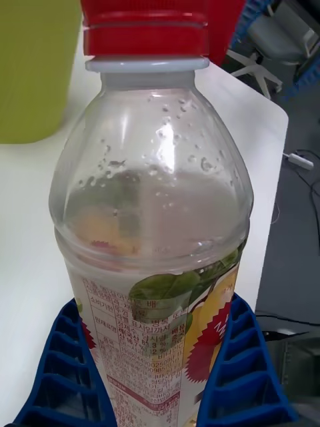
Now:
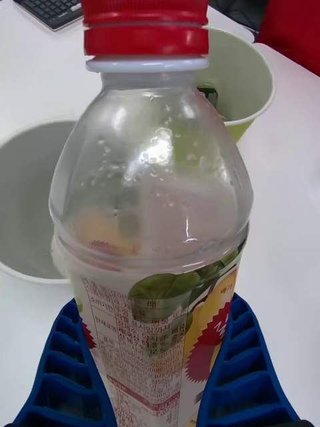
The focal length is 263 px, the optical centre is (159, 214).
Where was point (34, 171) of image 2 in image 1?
out of view
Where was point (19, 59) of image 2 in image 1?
out of view
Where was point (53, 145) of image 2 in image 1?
out of view
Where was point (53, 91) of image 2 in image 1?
out of view
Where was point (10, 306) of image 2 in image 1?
out of view
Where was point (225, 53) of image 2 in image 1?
out of view
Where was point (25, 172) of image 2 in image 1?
out of view
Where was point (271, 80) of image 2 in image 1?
out of view
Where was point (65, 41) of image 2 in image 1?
out of view
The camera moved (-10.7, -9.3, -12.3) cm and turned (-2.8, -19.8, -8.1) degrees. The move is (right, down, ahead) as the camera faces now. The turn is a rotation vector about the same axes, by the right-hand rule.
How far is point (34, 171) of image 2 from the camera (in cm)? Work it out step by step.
In image 1: out of view, so can't triangulate
Depth ~ 35.5 cm
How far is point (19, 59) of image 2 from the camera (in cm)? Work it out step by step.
In image 1: out of view, so can't triangulate
Depth ~ 65.5 cm
